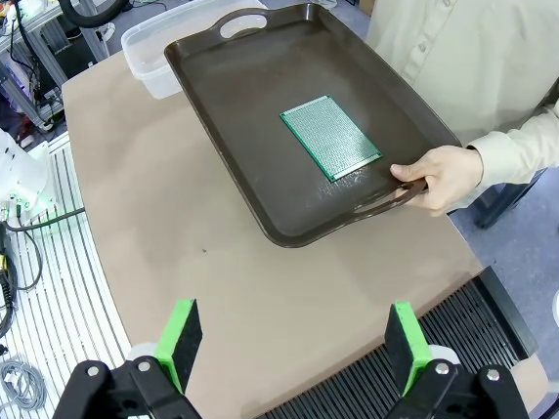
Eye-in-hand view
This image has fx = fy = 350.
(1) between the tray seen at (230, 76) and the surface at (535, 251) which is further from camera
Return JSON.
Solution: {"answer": "surface at (535, 251)"}
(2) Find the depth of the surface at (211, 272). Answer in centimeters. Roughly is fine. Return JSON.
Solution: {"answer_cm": 57}
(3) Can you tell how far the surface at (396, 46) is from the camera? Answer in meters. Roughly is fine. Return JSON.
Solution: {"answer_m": 0.57}
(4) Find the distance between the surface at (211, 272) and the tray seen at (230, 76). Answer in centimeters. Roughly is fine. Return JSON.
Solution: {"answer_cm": 33}
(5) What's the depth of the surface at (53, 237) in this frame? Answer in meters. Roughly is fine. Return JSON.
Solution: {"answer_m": 0.75}
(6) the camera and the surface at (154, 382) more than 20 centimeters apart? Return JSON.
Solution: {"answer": false}
